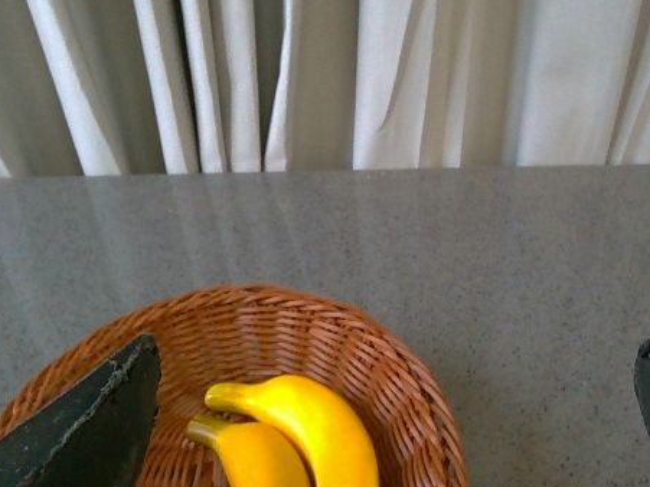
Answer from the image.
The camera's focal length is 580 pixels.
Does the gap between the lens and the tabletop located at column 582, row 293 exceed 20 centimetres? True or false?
true
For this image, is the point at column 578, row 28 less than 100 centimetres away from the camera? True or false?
true
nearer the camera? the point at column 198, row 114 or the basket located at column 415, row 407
Between the basket located at column 415, row 407 and the point at column 198, row 114, the nearer to the camera turns out to be the basket located at column 415, row 407.
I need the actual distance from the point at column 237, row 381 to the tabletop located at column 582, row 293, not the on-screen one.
distance from the point at column 237, row 381 to the tabletop located at column 582, row 293 is roughly 28.9 centimetres
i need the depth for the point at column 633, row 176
The distance between the camera and the point at column 633, row 176 comes out to 62.4 centimetres.
